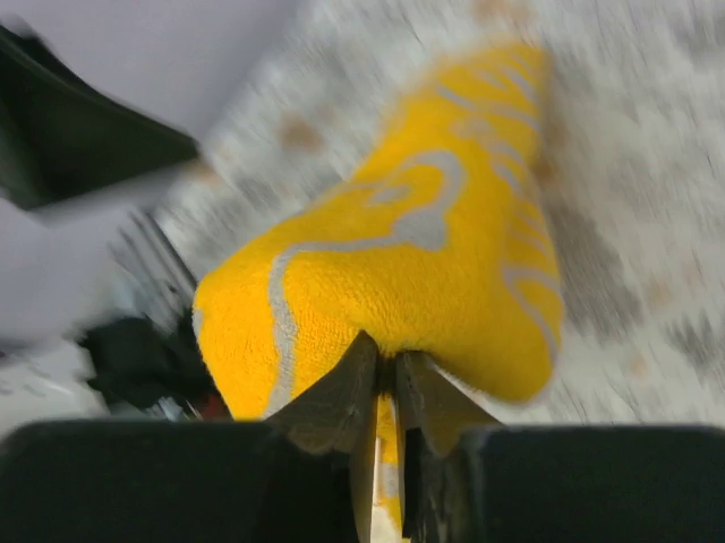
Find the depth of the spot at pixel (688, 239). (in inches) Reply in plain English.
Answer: The range from the camera to the spot at pixel (688, 239) is 14.0 in.
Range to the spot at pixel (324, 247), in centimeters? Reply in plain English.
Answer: From the viewpoint of this photo, the spot at pixel (324, 247) is 14.4 cm away.
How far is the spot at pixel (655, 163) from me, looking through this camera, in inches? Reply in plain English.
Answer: Relative to the camera, the spot at pixel (655, 163) sits at a depth of 14.9 in.
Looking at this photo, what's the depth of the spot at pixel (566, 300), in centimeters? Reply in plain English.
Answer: In camera coordinates, the spot at pixel (566, 300) has a depth of 39.3 cm.
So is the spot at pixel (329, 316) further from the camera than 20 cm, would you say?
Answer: No.
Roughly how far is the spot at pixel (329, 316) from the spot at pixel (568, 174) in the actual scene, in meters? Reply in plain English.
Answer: Going straight from the spot at pixel (329, 316) to the spot at pixel (568, 174) covers 0.350 m.
